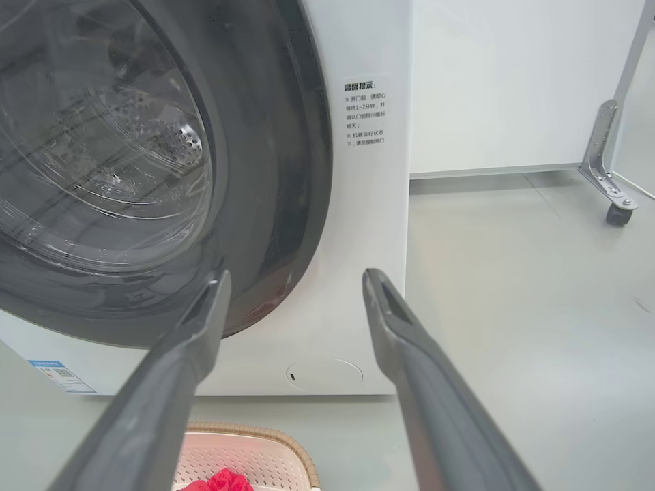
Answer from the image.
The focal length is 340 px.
Operator: need distance point (385, 395) to point (631, 247)
Options: 654mm | 149mm | 400mm | 244mm
Robot: 654mm
Operator: So how far away from us is point (534, 318) in this picture?
Options: 141mm | 642mm | 387mm | 233mm
Robot: 642mm
Operator: How much depth separates point (385, 395) from point (618, 191)?
Options: 147mm | 282mm
Robot: 282mm
Operator: Give me the depth of point (522, 80).
Options: 251mm | 447mm | 796mm | 141mm
Robot: 796mm
Operator: What's the depth to point (301, 408)?
Options: 826mm | 238mm | 361mm | 546mm
Robot: 546mm
Operator: From this vantage point, how far off is point (631, 247)?
Options: 355mm | 757mm
Robot: 757mm
